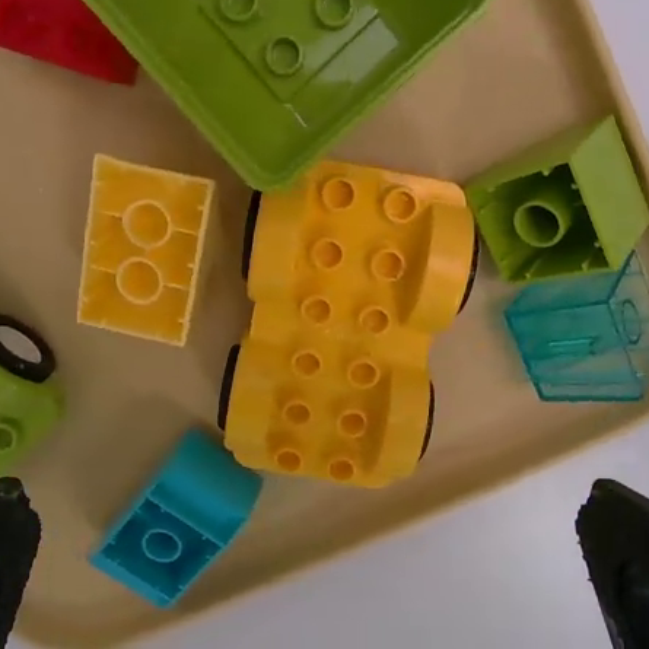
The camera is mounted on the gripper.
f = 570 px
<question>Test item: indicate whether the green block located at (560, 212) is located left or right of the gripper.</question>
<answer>Right</answer>
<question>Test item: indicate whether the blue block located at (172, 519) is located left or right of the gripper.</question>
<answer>Left</answer>
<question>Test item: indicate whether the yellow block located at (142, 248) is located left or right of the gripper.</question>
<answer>Left</answer>
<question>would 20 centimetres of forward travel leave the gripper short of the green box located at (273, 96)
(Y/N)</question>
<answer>N</answer>
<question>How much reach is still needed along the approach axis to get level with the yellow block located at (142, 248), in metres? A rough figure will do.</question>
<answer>~0.08 metres</answer>
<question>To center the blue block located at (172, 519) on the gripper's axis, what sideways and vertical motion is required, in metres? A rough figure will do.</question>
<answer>0.04 metres left, then 0.07 metres down</answer>
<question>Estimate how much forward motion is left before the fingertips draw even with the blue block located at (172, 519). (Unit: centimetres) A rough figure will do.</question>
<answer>~7 centimetres</answer>
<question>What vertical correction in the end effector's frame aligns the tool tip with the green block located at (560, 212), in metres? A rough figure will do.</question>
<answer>0.03 metres up</answer>
